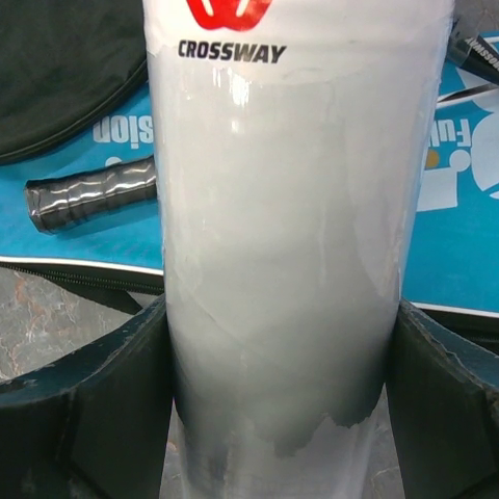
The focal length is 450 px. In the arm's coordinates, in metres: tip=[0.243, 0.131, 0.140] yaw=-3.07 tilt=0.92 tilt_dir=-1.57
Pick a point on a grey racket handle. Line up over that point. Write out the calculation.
Grey racket handle: at (67, 200)
Going straight down, the gripper lands at: (282, 301)
Error right in the picture ≈ -0.108 m
Error up in the picture ≈ 0.047 m
Picture right, in the arm's axes = (cos(yaw), sin(yaw)) = (cos(-3.07), sin(-3.07)) = (-0.997, -0.072)
Picture up, in the arm's axes = (-sin(yaw), cos(yaw)) = (0.072, -0.997)
Move = error right × picture right + error up × picture up = -0.108 × (-0.997, -0.072) + 0.047 × (0.072, -0.997) = (0.111, -0.039) m
New position = tip + move = (0.243, 0.131) + (0.111, -0.039) = (0.354, 0.092) m
Distance to move = √(0.111² + (-0.039)²) = 0.118 m
Lined up before moving (within 0.02 m)? 0.118 ≥ 0.02, so no
